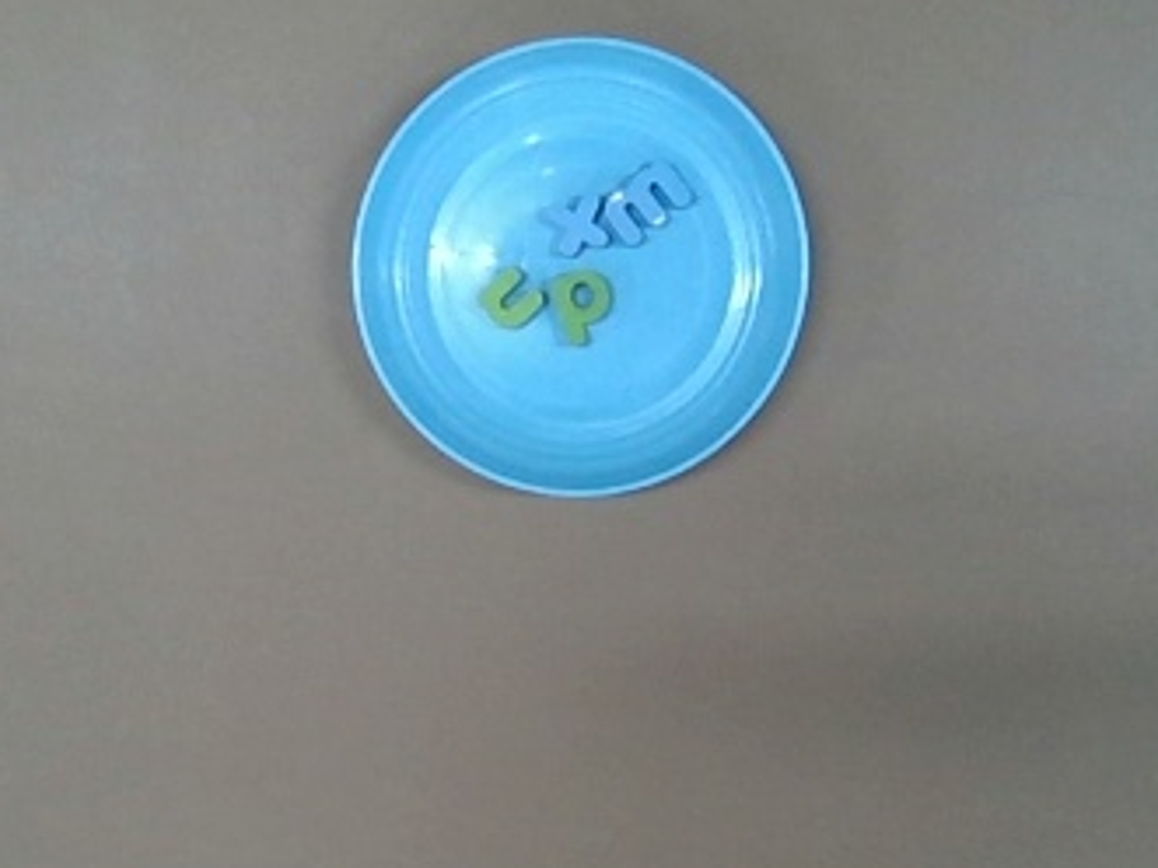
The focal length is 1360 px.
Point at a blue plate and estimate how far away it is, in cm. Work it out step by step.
Position in the image: (579, 264)
Edge pixels: (580, 40), (580, 495)
Apparent size = 495 - 40 = 455 px
Real size ≈ 19.9 cm
Depth = focal length * real size / apparent size = 1360 * 19.9 / 455 = 59.5 cm
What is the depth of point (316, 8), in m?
0.610
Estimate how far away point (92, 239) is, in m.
0.627
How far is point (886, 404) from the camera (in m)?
0.618
